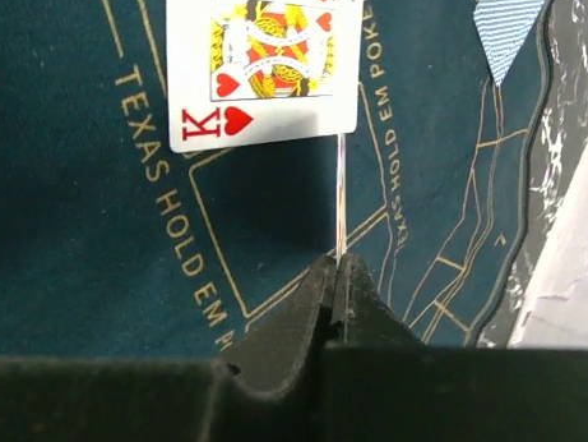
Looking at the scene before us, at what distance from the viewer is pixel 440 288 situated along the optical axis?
35.4cm

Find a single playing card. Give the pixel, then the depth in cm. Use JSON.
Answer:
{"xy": [341, 201], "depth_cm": 23.3}

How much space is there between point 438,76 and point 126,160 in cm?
17.6

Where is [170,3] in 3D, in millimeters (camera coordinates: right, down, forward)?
(-35, -62, 159)

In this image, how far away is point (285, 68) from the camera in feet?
0.644

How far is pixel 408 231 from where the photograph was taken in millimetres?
288

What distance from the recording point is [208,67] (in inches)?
6.85

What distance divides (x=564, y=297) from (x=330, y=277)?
0.517 m

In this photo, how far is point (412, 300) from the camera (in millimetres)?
329

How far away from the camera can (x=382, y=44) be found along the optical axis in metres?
0.232

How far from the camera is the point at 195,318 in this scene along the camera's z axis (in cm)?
19.5

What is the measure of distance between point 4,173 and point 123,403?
124 millimetres

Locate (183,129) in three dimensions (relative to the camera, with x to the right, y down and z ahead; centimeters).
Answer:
(-3.3, -2.8, 17.3)

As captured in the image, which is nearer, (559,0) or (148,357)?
(148,357)

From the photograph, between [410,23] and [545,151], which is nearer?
[410,23]

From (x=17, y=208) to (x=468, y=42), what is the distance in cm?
24.7

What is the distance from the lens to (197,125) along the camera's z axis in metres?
0.176

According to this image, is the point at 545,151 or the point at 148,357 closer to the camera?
the point at 148,357
